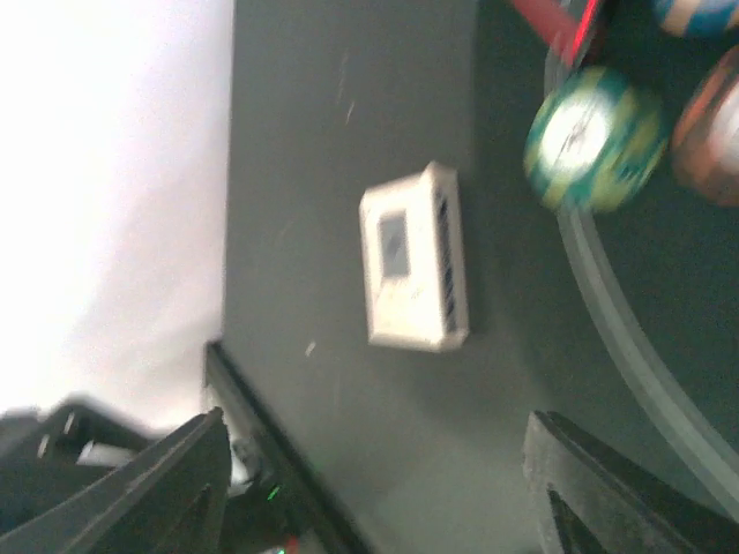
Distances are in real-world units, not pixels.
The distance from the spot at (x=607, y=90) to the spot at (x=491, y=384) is 14 cm.
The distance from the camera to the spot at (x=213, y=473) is 9 cm.
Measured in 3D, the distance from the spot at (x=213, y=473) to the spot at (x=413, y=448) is 22 cm.
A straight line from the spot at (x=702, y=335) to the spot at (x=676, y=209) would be 4 cm long.
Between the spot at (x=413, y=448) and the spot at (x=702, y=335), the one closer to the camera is the spot at (x=702, y=335).
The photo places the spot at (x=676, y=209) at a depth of 16 cm.
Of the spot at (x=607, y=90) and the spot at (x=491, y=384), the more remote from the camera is the spot at (x=491, y=384).
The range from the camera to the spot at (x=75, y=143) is 52 cm.
